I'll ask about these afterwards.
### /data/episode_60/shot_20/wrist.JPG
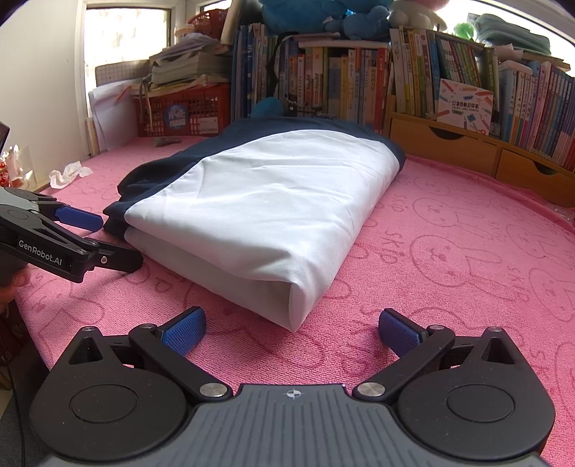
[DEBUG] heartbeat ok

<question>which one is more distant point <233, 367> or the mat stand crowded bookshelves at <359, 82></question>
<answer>The mat stand crowded bookshelves at <359, 82></answer>
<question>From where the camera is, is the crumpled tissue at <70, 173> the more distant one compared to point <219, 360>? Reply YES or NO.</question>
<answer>YES</answer>
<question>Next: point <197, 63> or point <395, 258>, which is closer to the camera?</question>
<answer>Point <395, 258></answer>
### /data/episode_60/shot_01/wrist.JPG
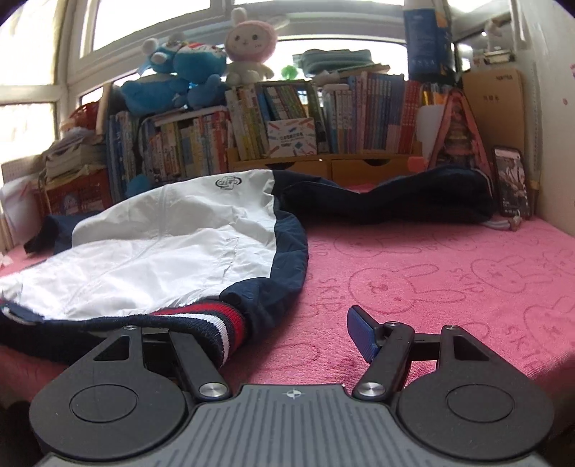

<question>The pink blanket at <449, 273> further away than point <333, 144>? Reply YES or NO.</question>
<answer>NO</answer>
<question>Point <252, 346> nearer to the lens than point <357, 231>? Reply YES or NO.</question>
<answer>YES</answer>
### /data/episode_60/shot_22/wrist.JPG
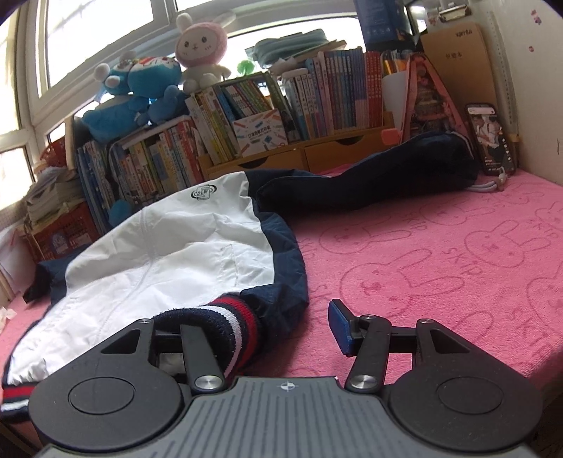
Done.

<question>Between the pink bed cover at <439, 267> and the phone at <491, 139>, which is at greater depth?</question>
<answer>The phone</answer>
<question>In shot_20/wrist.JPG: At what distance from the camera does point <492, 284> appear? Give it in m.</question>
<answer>0.180 meters</answer>
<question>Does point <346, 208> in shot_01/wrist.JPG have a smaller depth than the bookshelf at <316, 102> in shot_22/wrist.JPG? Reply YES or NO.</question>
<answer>YES</answer>
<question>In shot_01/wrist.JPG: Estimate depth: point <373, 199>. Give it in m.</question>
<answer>0.355 meters</answer>
